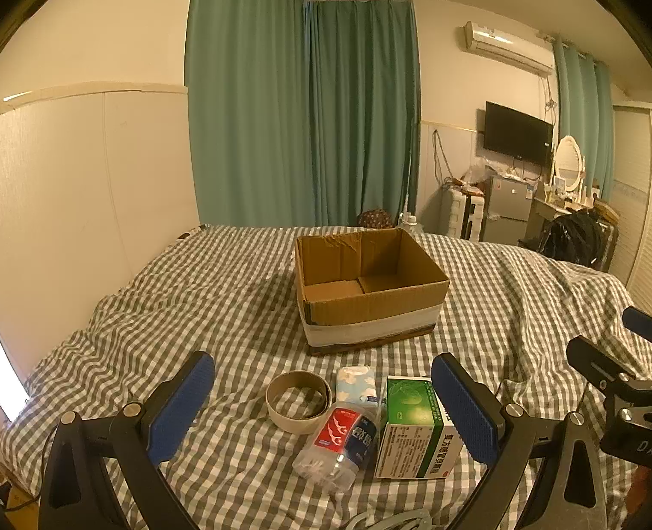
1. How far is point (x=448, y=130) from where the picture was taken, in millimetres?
1863mm.
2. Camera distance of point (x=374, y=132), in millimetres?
2095mm.
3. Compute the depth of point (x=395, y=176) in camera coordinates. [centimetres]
223.3cm.
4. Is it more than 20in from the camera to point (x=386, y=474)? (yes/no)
No.
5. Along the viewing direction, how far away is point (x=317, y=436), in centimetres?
21.6cm.
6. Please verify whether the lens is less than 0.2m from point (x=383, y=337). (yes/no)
No.
